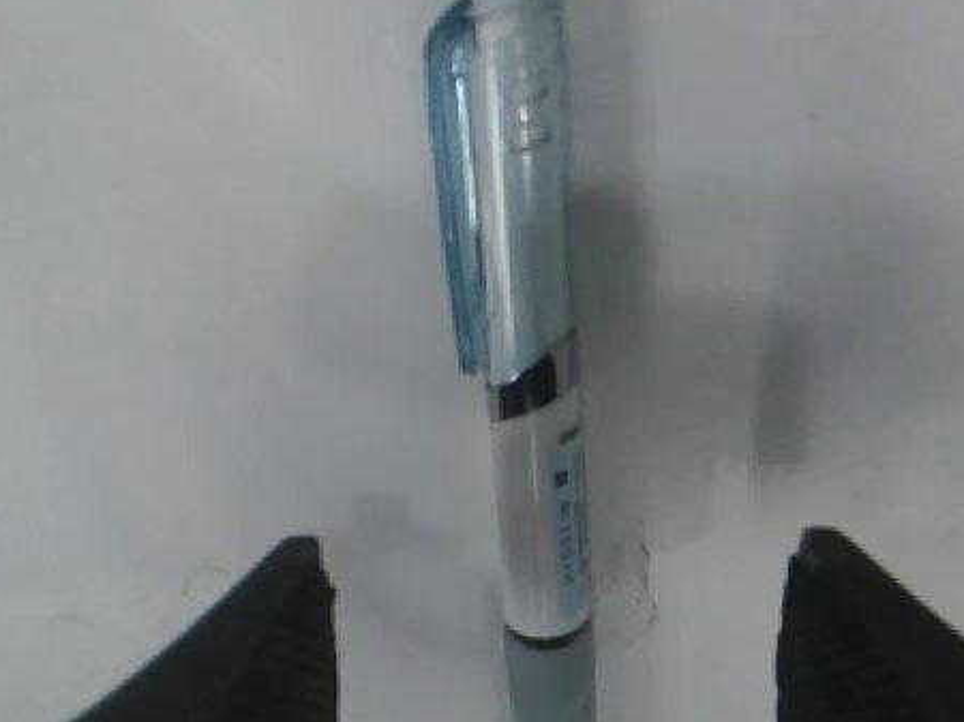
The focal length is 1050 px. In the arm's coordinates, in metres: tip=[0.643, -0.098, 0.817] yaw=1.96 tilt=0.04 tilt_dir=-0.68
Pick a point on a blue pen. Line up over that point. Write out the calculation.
Blue pen: at (525, 386)
Spot straight below the gripper: (552, 499)
Error right in the image ≈ -0.003 m
Error up in the image ≈ 0.015 m
Image right, in the arm's axes = (cos(yaw), sin(yaw)) = (cos(1.96), sin(1.96)) = (-0.379, 0.925)
Image up, in the arm's axes = (-sin(yaw), cos(yaw)) = (-0.925, -0.379)
Move = error right × image right + error up × image up = -0.003 × (-0.379, 0.925) + 0.015 × (-0.925, -0.379) = (-0.013, -0.008) m
New position = tip + move = (0.643, -0.098) + (-0.013, -0.008) = (0.630, -0.106) m
Distance to move = √((-0.013)² + (-0.008)²) = 0.015 m
Lined up before the move (within 0.02 m)? 0.015 < 0.02, so yes
